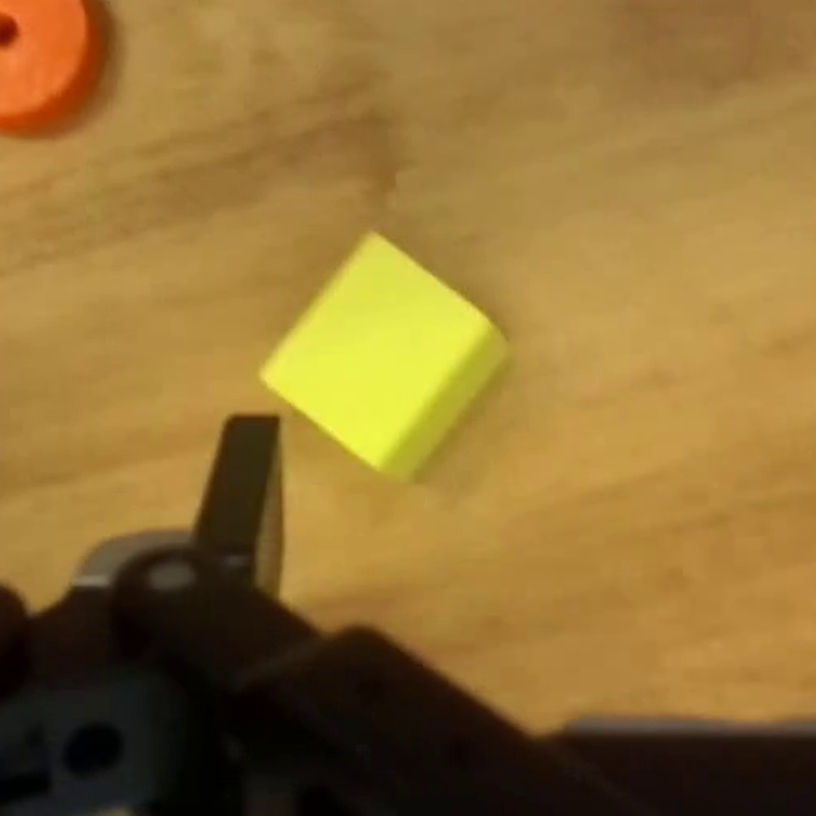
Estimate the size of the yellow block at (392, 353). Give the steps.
True size: about 3.4 cm
Edge pixels: (327, 435), (447, 285)
Size in pixels = sqrt((447 - 327)^2 + (435 - 285)^2) = 192 px
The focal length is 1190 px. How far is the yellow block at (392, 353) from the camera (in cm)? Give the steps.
Distance = focal length * true size / size in pixels = 1190 * 3.4 / 192 = 21.1 cm
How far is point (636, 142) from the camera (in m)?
0.242
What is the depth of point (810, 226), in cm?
23.7
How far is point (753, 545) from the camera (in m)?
0.233
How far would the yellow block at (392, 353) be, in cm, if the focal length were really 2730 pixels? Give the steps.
Distance = focal length * true size / size in pixels = 2730 * 3.4 / 192 = 48.3 cm
